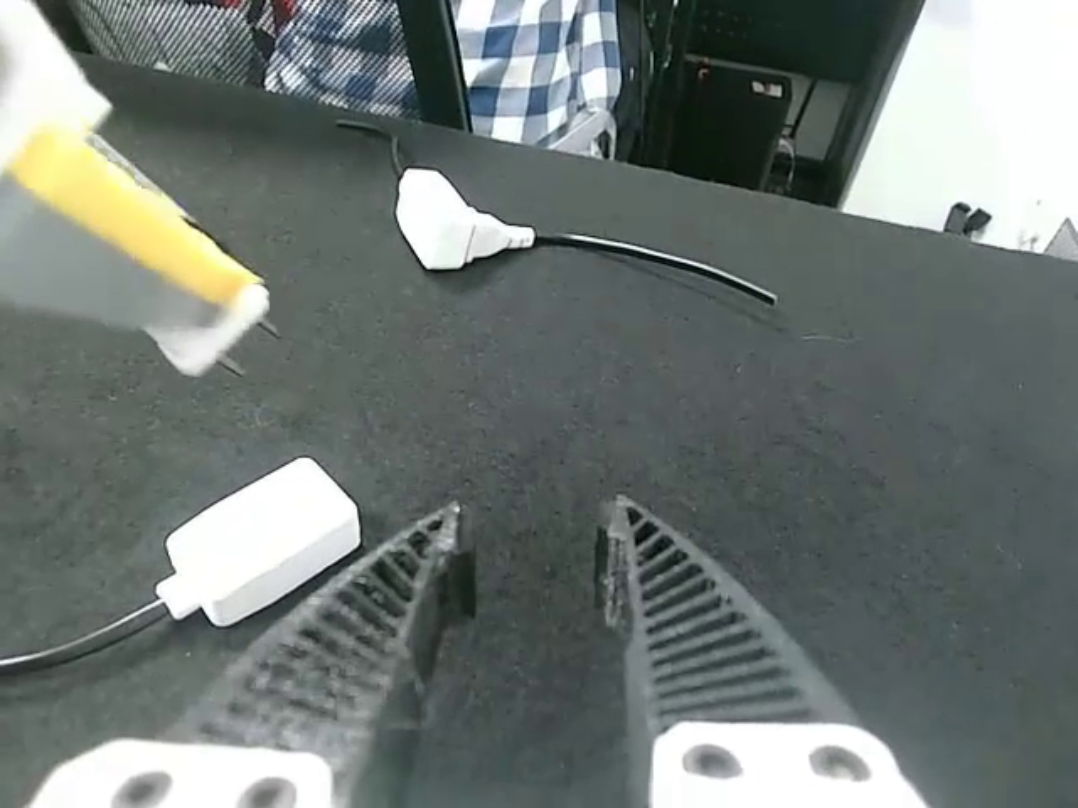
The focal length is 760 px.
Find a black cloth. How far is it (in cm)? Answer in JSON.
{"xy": [863, 441], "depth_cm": 27.7}
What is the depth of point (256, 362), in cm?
28.9
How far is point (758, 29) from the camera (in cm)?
147.5
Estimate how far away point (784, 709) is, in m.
0.087
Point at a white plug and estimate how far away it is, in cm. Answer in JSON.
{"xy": [260, 542], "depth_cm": 21.7}
